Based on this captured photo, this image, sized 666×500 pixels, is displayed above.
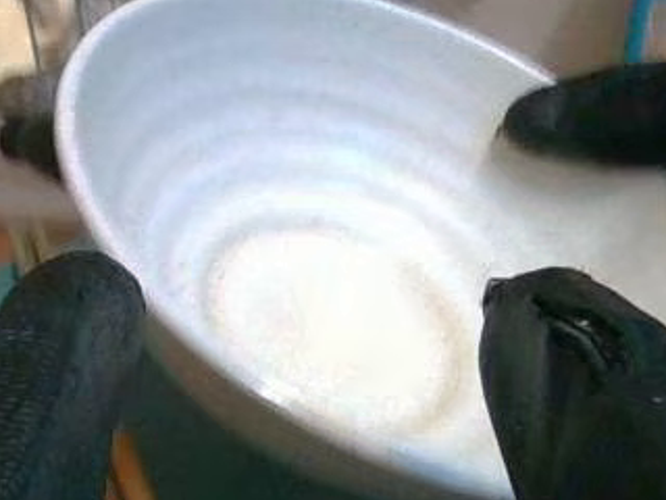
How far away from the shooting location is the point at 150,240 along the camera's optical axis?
20.8 cm

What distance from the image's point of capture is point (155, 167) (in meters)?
0.22

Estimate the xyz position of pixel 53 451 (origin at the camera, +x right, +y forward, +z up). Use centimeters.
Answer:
(-2.2, 6.3, -1.6)

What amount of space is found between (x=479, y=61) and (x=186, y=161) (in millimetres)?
107

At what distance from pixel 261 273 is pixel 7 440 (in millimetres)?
174

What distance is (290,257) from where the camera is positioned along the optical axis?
245 mm

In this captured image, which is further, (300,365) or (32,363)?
(300,365)

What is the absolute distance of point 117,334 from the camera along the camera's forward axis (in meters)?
0.08

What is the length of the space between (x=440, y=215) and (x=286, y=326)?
0.240 ft

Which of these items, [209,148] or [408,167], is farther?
[408,167]

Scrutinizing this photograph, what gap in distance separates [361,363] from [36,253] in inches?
5.24

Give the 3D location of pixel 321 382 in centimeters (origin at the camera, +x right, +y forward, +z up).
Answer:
(-0.3, 21.1, -3.3)

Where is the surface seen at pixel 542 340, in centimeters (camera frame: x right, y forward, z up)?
(2.1, 8.8, -0.9)

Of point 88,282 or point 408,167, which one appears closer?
point 88,282

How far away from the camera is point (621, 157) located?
0.25 metres

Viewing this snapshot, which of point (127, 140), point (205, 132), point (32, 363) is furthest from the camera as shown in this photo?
point (205, 132)

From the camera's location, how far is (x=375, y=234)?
0.27 meters

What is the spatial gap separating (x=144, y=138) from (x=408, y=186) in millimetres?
95

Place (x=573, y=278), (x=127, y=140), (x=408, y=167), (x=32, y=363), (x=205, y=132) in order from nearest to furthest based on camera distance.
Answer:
(x=32, y=363) → (x=573, y=278) → (x=127, y=140) → (x=205, y=132) → (x=408, y=167)

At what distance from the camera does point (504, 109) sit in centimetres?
27.7

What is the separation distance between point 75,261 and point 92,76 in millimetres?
109

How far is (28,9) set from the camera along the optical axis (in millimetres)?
510

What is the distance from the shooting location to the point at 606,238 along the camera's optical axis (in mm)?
260
